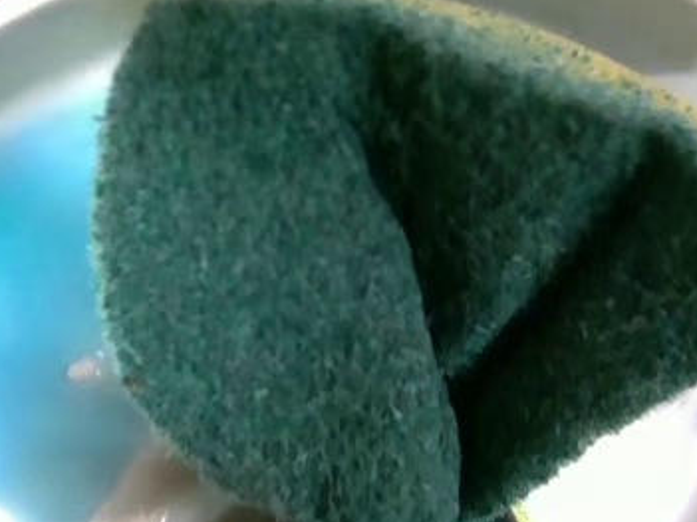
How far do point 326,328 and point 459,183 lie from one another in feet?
0.07

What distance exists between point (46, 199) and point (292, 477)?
0.04 metres

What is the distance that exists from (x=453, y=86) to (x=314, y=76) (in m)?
0.01

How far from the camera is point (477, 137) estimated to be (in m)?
0.07

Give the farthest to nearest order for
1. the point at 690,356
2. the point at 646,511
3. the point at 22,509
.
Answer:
the point at 646,511, the point at 22,509, the point at 690,356

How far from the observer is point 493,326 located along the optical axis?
70 millimetres

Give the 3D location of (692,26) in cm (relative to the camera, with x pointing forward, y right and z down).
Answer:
(9.9, 5.6, -3.8)

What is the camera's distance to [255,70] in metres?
0.07

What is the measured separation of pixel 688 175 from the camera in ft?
0.20

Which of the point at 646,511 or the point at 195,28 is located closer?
the point at 195,28

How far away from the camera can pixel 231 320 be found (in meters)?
0.07

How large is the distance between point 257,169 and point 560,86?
0.107 ft

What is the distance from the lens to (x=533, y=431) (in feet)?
0.21

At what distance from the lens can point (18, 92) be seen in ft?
0.22

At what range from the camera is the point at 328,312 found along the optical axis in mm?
66

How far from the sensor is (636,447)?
0.12 metres

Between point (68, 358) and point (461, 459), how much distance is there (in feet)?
0.15

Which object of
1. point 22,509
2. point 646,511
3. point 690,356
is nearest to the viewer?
point 690,356

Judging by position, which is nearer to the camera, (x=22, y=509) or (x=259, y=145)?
(x=259, y=145)

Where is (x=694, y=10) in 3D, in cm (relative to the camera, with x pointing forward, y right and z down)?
(9.7, 5.6, -4.0)

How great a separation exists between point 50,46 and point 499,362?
0.06 m

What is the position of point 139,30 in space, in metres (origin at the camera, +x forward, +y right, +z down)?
(0.063, -0.020, -0.022)
